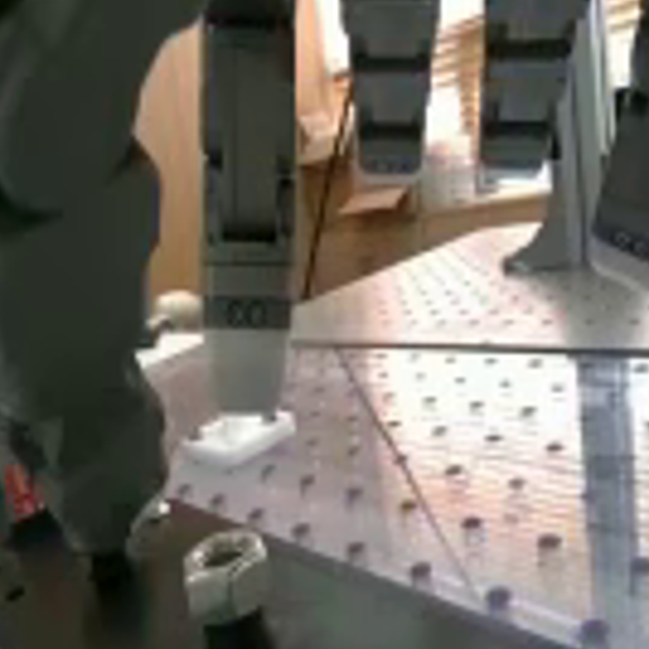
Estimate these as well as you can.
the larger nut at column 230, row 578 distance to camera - 139 mm
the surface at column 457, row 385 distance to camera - 303 mm
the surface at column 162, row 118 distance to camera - 2916 mm
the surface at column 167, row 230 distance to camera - 2898 mm
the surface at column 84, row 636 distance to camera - 167 mm
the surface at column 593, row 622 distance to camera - 139 mm
